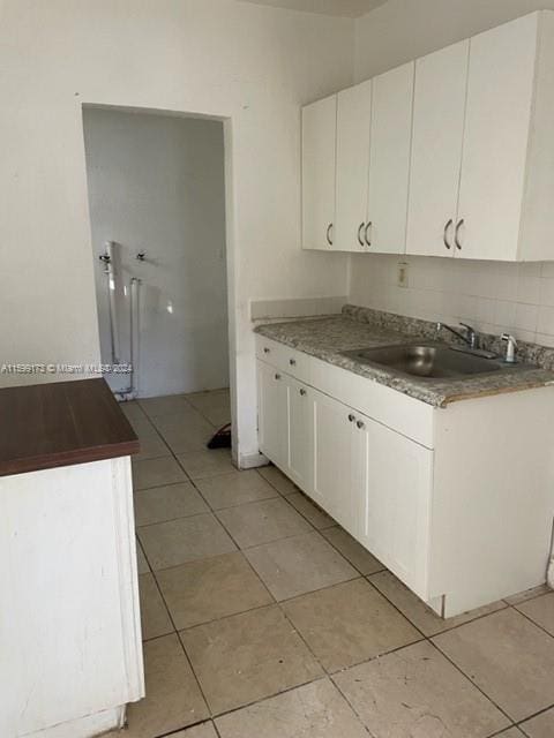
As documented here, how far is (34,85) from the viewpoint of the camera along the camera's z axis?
2525 millimetres

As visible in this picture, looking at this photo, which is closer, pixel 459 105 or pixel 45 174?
pixel 459 105

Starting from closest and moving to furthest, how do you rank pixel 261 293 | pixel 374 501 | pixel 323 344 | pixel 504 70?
pixel 504 70 → pixel 374 501 → pixel 323 344 → pixel 261 293

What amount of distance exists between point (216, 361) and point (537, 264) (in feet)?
10.5

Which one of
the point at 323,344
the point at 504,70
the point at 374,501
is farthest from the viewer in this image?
the point at 323,344

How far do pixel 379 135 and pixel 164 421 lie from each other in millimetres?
2577

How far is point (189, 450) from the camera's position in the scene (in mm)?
3715

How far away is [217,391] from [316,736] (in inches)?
139

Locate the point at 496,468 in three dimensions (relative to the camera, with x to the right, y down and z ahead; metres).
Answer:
(0.78, 0.36, 2.03)

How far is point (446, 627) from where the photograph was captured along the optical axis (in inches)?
81.1

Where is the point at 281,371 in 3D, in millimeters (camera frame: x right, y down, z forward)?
(21, 15, 3002)

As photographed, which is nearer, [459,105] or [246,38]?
[459,105]

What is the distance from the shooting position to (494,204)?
1.97 m

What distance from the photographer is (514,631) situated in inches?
80.0

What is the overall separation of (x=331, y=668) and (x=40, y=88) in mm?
2637

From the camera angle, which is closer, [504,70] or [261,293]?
[504,70]

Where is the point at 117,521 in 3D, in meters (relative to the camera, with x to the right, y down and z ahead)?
(-0.42, 0.41, 1.51)

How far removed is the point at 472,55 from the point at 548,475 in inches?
60.7

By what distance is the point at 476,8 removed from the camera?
2.35 metres

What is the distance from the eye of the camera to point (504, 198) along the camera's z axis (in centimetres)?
192

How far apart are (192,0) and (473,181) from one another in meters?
1.74

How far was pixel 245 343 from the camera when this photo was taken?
3.27 meters

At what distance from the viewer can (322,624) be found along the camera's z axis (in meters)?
2.09
